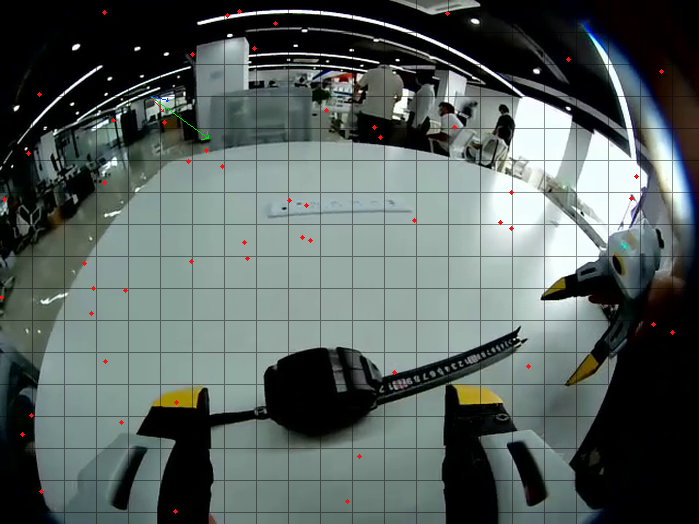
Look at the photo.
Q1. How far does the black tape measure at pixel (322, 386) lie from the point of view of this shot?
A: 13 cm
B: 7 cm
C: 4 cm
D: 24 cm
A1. A

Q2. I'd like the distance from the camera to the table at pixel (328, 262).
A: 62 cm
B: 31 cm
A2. B

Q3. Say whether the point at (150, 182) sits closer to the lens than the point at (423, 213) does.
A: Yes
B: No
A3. B

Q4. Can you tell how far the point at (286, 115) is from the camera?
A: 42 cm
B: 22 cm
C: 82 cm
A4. C

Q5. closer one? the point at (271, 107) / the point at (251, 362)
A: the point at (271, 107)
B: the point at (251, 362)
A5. B

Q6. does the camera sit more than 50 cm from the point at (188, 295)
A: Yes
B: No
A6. B

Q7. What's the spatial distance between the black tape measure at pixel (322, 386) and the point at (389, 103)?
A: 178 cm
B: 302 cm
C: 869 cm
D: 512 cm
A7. B

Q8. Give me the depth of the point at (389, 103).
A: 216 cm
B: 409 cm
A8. A

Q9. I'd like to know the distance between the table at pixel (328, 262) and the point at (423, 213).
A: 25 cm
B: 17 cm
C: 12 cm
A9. A

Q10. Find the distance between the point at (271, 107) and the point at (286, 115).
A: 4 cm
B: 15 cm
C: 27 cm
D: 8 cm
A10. D

